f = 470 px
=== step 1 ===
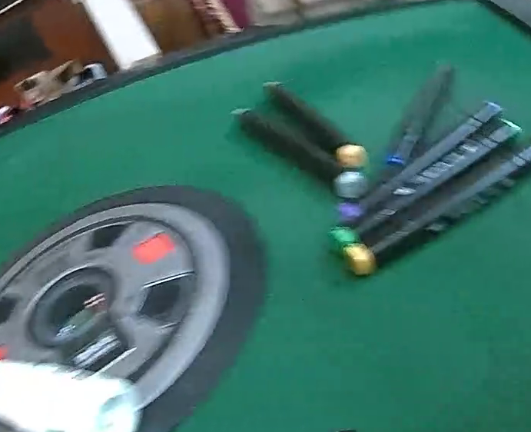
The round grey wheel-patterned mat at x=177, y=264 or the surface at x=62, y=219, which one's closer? round grey wheel-patterned mat at x=177, y=264
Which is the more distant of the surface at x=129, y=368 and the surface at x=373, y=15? surface at x=373, y=15
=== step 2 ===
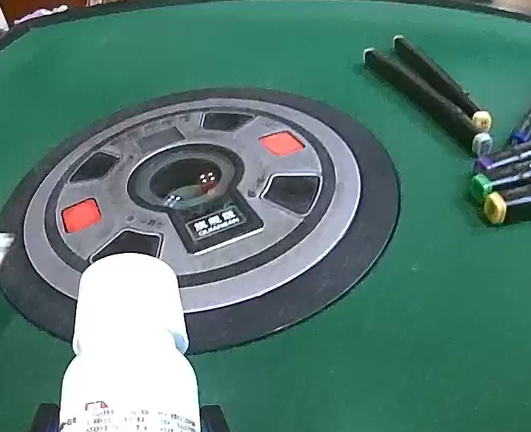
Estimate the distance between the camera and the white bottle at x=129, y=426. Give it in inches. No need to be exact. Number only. 3
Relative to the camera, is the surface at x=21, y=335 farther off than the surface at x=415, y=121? nope
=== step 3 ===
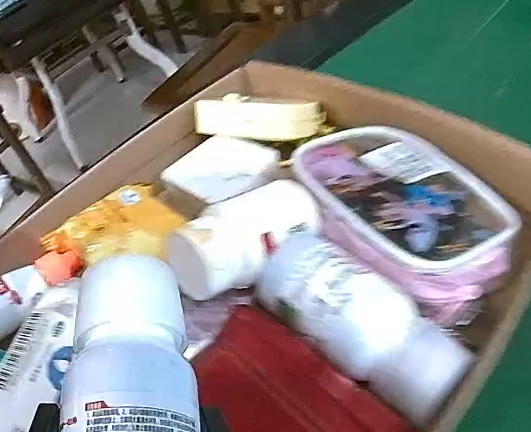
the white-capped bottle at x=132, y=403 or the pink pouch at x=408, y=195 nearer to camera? white-capped bottle
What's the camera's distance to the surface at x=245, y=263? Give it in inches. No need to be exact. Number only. 7
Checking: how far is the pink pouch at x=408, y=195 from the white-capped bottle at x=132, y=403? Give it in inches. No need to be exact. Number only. 5
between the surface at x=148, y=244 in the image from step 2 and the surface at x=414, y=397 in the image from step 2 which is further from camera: surface at x=148, y=244 in the image from step 2
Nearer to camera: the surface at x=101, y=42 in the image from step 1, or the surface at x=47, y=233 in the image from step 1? surface at x=47, y=233 in the image from step 1
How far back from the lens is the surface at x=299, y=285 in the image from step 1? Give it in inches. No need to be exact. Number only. 9
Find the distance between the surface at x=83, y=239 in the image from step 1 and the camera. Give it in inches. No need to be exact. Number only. 12
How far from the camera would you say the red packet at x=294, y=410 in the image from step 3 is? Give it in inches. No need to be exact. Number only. 5
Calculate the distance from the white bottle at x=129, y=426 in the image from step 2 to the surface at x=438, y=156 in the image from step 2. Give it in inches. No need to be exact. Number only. 9
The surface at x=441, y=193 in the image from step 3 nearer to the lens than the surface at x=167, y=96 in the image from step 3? yep
